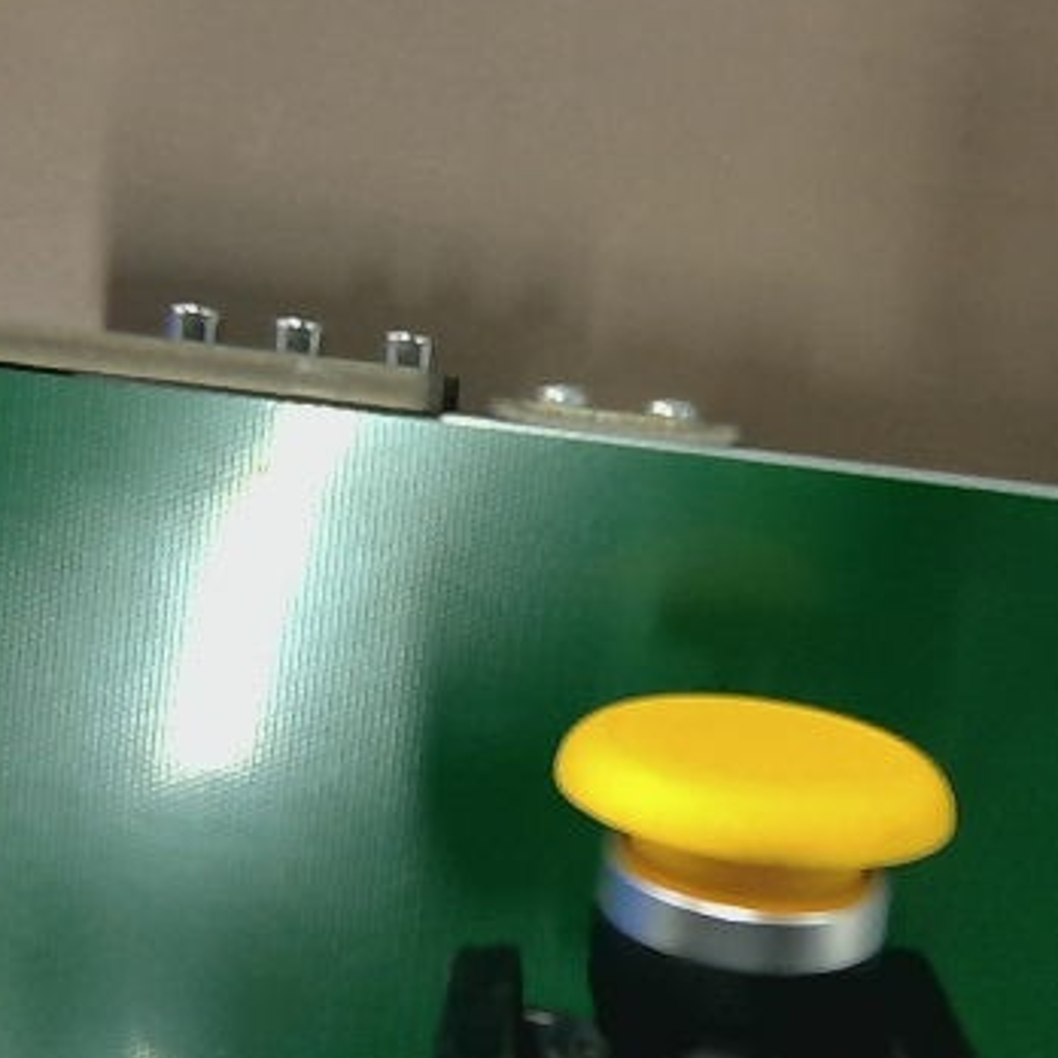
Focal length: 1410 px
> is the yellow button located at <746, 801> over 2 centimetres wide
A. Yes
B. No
A. Yes
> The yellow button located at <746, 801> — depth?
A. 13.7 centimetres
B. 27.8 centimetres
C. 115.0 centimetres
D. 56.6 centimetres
A. 13.7 centimetres
